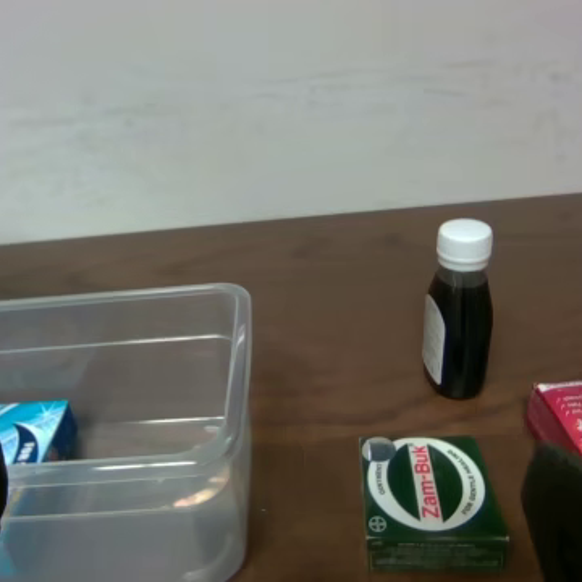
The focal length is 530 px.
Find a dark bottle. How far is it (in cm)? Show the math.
Position in the image: (456, 320)
Endpoints: (425, 307), (489, 311)
Apparent span = √((489 - 425)² + (311 - 307)²) = 64 px
Physical span ≈ 3.7 cm
Depth = focal length × physical span / apparent span = 530 × 3.7 / 64 = 30.6 cm
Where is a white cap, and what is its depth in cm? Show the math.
Position in the image: (464, 235)
Endpoints: (437, 244), (490, 244)
Apparent span = 490 - 437 = 53 px
Physical span ≈ 2.8 cm
Depth = focal length × physical span / apparent span = 530 × 2.8 / 53 = 28.0 cm
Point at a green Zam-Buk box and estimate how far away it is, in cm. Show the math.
Position in the image: (435, 526)
Endpoints: (364, 504), (497, 504)
Apparent span = 497 - 364 = 133 px
Physical span ≈ 6.1 cm
Depth = focal length × physical span / apparent span = 530 × 6.1 / 133 = 24.3 cm
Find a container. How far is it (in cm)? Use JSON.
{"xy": [126, 514], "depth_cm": 20.4}
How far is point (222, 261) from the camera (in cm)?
54.2
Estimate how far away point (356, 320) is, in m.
0.427
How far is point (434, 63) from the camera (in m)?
0.518
